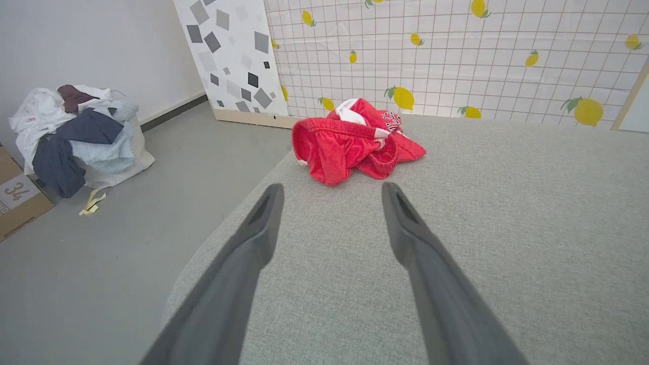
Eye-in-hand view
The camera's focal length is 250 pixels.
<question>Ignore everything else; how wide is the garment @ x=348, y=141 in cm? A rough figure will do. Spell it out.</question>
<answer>sixteen centimetres</answer>
